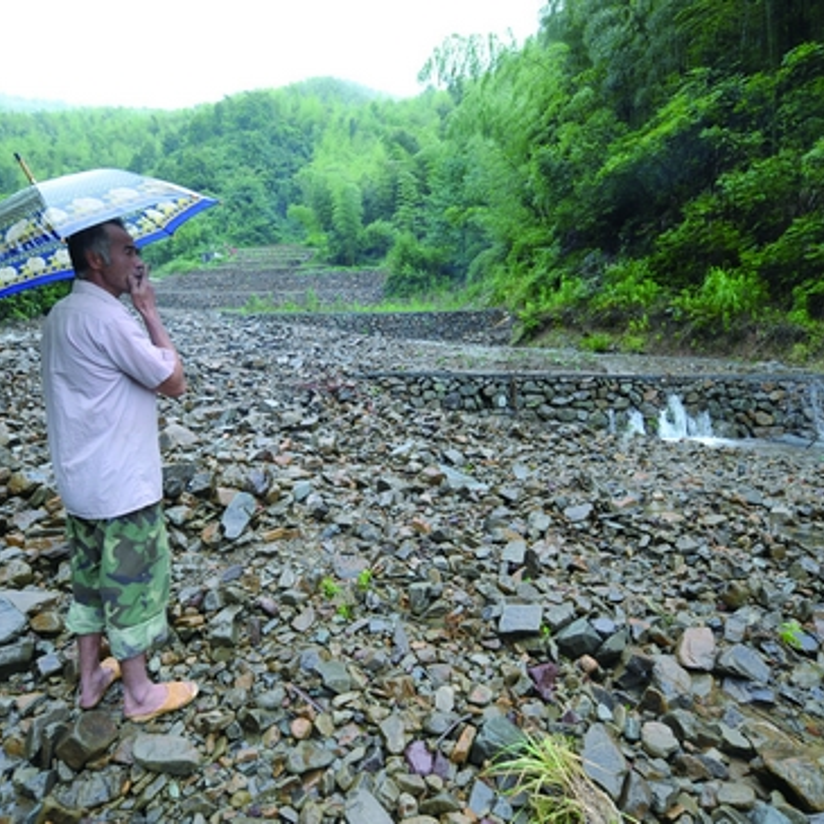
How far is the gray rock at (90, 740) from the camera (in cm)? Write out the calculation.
Endpoints: (108, 712), (68, 767)
Real span ≈ 23.2 cm
Span in pixels = √((108 - 68)² + (767 - 712)²) = 68 px
Focal length ≈ 540 px
Distance = focal length · real span / span in pixels = 540 · 23.2 / 68 = 184.2 cm
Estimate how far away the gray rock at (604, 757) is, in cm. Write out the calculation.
Endpoints: (587, 729), (621, 796)
Real span ≈ 25.4 cm
Span in pixels = √((621 - 587)² + (796 - 729)²) = 75 px
Distance = focal length · real span / span in pixels = 540 · 25.4 / 75 = 182.9 cm
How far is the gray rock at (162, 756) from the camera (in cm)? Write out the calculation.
Endpoints: (132, 746), (200, 760)
Real span ≈ 23.5 cm
Span in pixels = √((200 - 132)² + (760 - 746)²) = 69 px
Distance = focal length · real span / span in pixels = 540 · 23.5 / 69 = 183.9 cm
